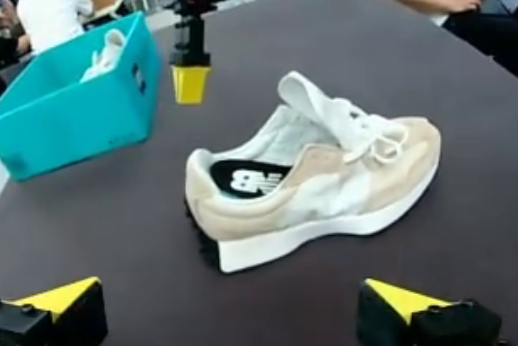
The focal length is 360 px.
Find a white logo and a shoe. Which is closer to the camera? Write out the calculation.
White logo: pixel (253, 183), depth ≈ 34.2 cm
Shoe: pixel (328, 167), depth ≈ 30.5 cm
Compare the depths: 30.5 < 34.2
Closer to the camera: shoe
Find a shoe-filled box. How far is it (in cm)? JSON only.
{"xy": [54, 120], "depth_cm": 54.9}
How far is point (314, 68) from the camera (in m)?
0.64
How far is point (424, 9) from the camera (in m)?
1.11
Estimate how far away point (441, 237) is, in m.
0.31
